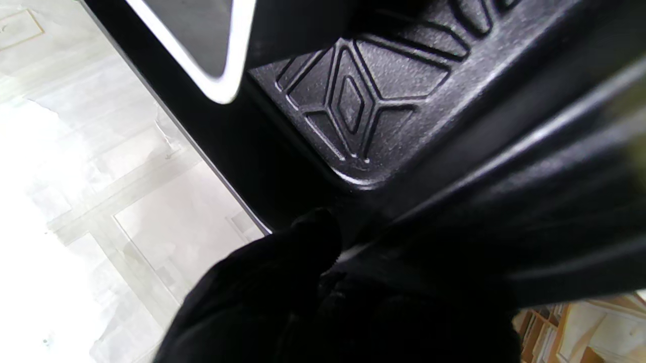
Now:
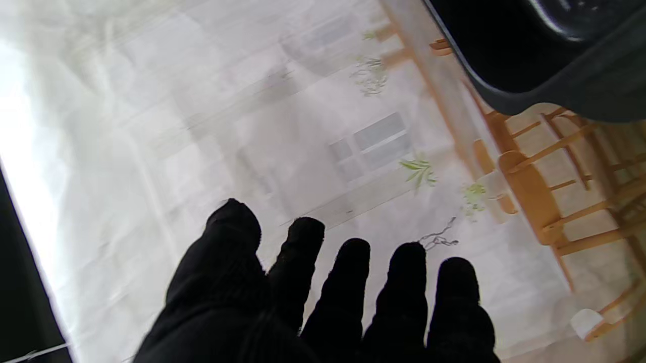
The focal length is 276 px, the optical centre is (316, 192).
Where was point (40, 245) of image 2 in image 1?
out of view
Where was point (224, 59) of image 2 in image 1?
[94, 147]
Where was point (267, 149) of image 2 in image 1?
[162, 238]
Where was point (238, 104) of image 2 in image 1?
[119, 194]
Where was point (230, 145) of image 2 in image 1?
[115, 242]
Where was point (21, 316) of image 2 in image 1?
out of view
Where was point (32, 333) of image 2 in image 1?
out of view
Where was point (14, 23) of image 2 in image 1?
out of view
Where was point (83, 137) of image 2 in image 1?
out of view
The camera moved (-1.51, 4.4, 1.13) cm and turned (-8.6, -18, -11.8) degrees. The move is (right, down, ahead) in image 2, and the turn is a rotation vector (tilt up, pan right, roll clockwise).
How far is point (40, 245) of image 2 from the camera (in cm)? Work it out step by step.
In image 1: out of view, so can't triangulate
Depth ≈ 58.8 cm
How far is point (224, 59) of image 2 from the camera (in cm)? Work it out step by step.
In image 1: (94, 147)
Lens distortion: small
With the camera's turn undone = (94, 147) rotated by (8.6, 18, 11.8) degrees = (220, 83)
Disparity in y = 83 - 59 = 24 px
Pixels from centre = 83 - 192 = -109 px
Depth = (focal length × move down - pixels from centre × move ahead) / disparity = (276 × 4.4 - (-109) × 1.13) / 24 = (1214.4 - (-123.17)) / 24 = 1337.57 / 24 = 55.7 cm
